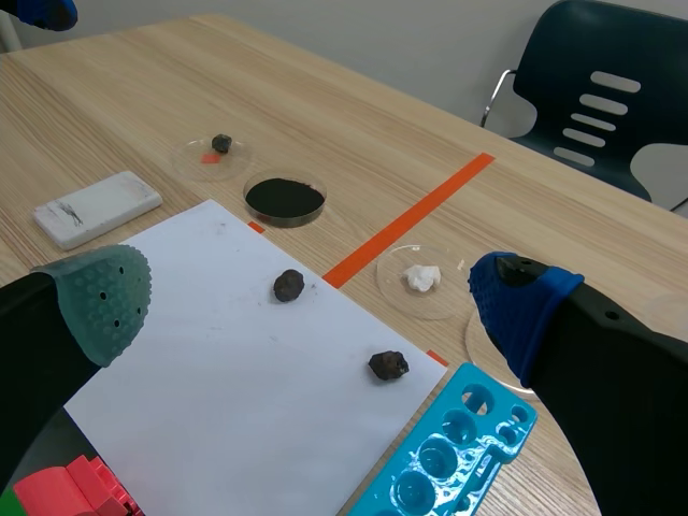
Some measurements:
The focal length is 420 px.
Operator: Tell me the distance from the viewpoint to the point at (26, 405).
Robot: Approximately 77 mm.
Operator: Does the point at (291, 215) appear closer to the camera than the point at (305, 360) in this picture?
Robot: nope
Operator: The point at (529, 392) nearer to the lens than the point at (641, 315)?
Robot: yep
Operator: Please tell me the depth of the point at (507, 245) as seen from the camera.
Robot: Depth: 454 mm.
Operator: How far does the camera sit from the point at (197, 374)?
Robot: 316 mm, roughly.
